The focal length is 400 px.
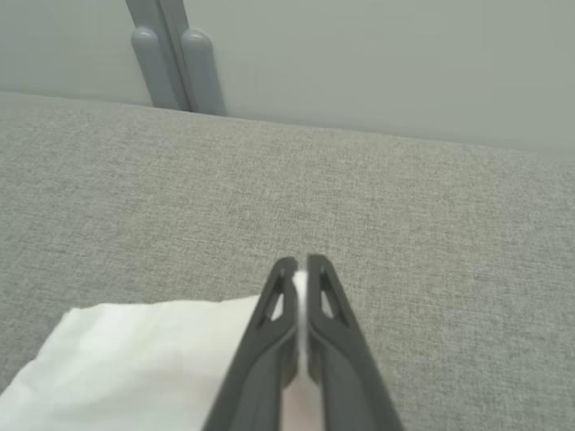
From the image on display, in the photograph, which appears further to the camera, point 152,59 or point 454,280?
point 152,59

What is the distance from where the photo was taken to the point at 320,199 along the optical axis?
0.657 feet

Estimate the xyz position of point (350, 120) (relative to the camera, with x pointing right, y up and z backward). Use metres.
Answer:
(0.092, 0.139, -0.590)

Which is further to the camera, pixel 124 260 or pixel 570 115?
pixel 570 115

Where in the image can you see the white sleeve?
(134, 399)

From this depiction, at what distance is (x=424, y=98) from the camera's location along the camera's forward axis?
1.782 feet

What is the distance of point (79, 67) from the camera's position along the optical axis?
0.589 metres

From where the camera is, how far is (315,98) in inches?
22.50

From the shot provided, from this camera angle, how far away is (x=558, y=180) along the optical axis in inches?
8.53

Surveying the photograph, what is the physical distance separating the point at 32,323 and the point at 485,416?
0.175 m

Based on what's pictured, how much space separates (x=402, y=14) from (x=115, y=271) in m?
0.433

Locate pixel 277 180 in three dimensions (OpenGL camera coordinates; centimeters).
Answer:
(-0.5, 1.8, -21.0)

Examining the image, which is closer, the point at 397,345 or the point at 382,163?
the point at 397,345

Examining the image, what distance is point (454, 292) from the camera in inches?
6.56

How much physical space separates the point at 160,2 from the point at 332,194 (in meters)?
0.427

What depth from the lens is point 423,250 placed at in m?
0.180

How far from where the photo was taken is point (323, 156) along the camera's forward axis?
0.225 meters

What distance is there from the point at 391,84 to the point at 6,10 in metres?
0.522
